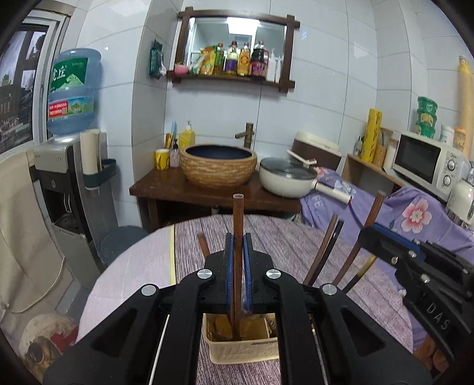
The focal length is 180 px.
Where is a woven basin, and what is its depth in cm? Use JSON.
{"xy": [218, 166], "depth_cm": 72.8}
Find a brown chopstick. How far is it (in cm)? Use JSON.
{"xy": [237, 225], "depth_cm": 11.7}
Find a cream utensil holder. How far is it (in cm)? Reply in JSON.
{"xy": [237, 346], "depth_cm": 13.9}
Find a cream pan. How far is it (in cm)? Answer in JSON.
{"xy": [284, 178], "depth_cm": 73.6}
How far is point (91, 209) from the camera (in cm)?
63.1
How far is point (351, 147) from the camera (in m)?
1.11
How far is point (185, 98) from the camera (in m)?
0.99
